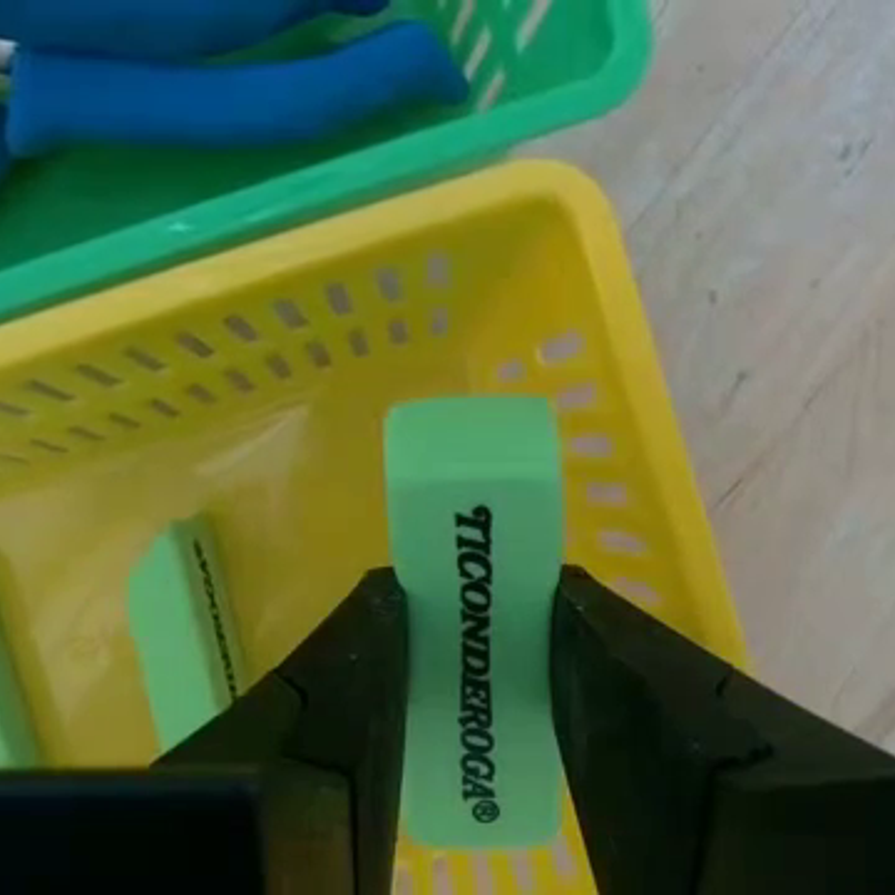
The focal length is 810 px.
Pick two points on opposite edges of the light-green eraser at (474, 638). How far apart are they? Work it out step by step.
Actual size ≈ 6.1 cm
Endpoints: (474, 399), (474, 846)
Apparent size = 846 − 399 = 447 px
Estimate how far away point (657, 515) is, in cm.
9.5
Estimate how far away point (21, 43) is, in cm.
11.6
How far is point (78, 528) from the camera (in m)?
0.155
